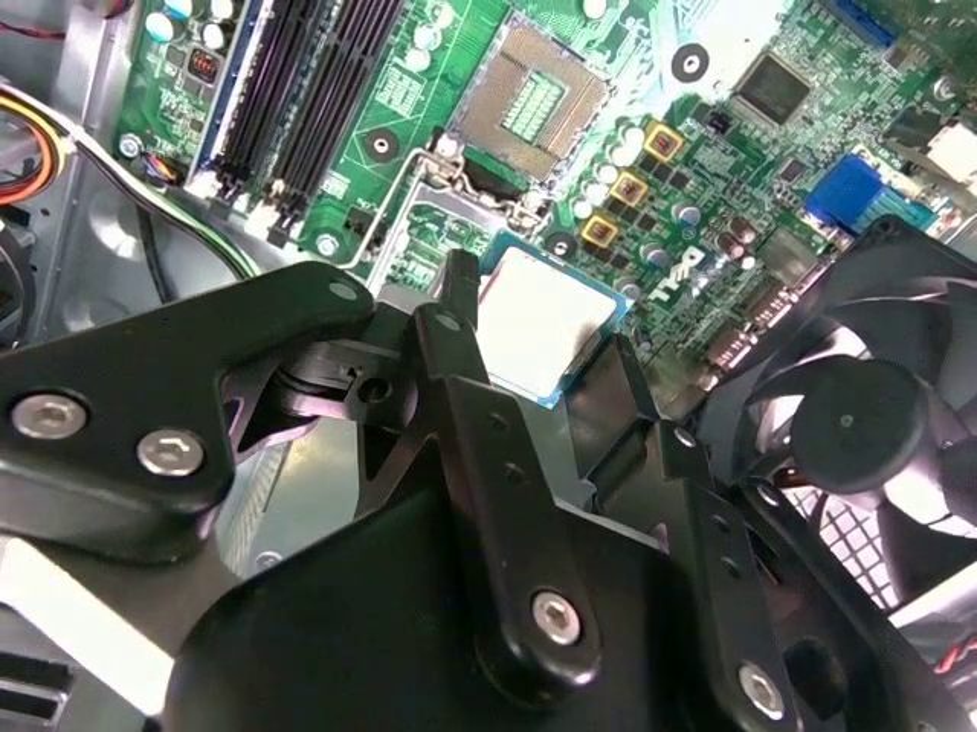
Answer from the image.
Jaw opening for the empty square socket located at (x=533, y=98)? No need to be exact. Looks like 4cm.
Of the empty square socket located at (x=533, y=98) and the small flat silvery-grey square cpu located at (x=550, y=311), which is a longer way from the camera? Looks like the empty square socket.
